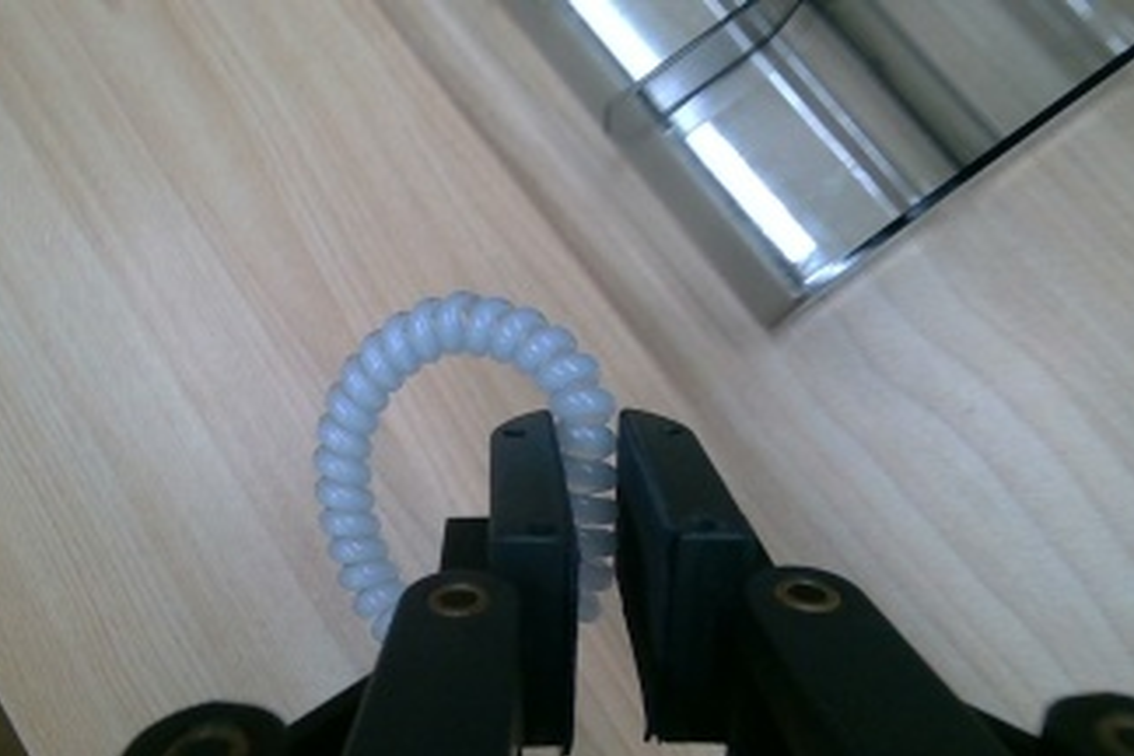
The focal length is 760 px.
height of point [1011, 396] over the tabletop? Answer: approx. 0.0 centimeters
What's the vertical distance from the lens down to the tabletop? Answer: approx. 18.7 centimeters
